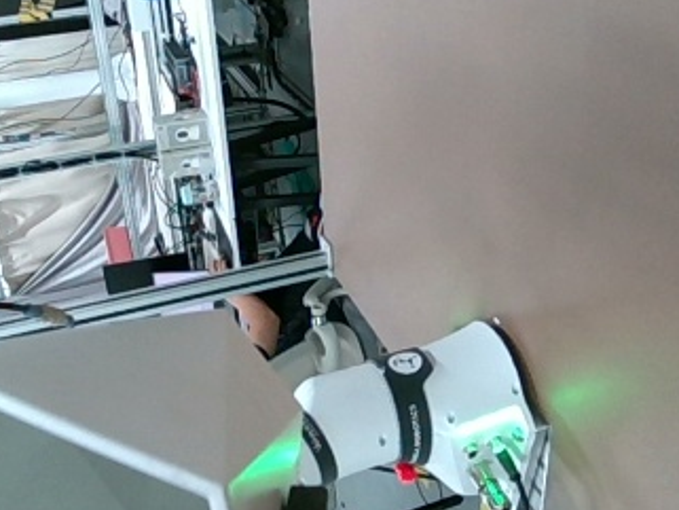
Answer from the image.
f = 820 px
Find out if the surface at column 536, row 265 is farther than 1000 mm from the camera No.
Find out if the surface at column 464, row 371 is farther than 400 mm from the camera Yes.
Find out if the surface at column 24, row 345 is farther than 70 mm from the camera Yes.
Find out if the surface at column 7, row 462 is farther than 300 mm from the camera No.
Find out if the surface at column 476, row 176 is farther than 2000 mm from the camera No.
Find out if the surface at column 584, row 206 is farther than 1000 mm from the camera No.
